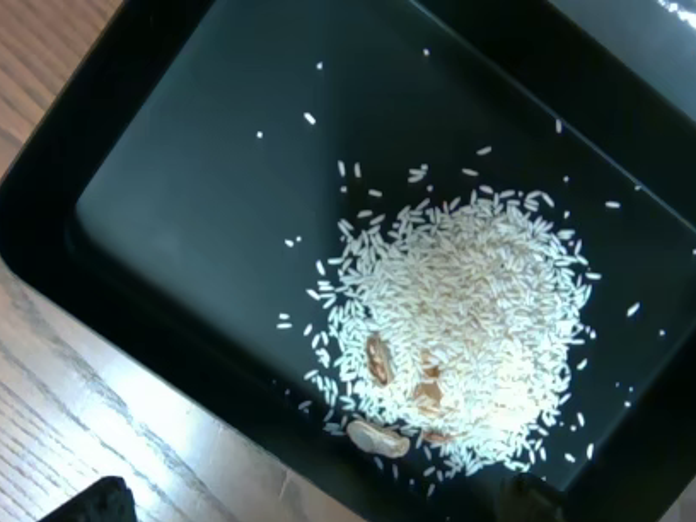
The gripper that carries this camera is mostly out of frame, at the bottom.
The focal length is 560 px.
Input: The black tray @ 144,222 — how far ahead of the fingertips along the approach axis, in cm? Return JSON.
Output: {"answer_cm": 15.1}
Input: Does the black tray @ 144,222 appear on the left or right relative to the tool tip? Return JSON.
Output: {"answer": "left"}
